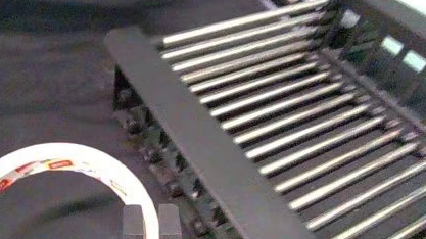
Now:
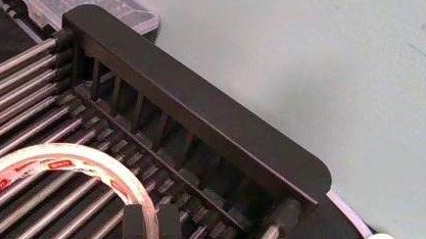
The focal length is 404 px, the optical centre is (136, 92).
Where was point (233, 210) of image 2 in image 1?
out of view
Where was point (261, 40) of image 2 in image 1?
out of view
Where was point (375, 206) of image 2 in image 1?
out of view
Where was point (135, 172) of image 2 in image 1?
[380, 119]
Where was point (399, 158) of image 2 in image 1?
out of view
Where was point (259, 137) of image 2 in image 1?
out of view
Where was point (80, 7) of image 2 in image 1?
out of view
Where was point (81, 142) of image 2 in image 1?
[328, 89]
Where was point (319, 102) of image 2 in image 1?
out of view
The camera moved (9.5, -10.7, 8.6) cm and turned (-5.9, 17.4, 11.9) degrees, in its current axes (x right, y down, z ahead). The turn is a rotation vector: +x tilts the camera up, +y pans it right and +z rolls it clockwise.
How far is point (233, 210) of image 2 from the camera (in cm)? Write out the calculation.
Same point in image 1: out of view, so can't triangulate
Estimated depth ≈ 28.2 cm
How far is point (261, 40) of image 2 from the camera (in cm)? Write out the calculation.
Same point in image 1: out of view, so can't triangulate
Estimated depth ≈ 31.9 cm
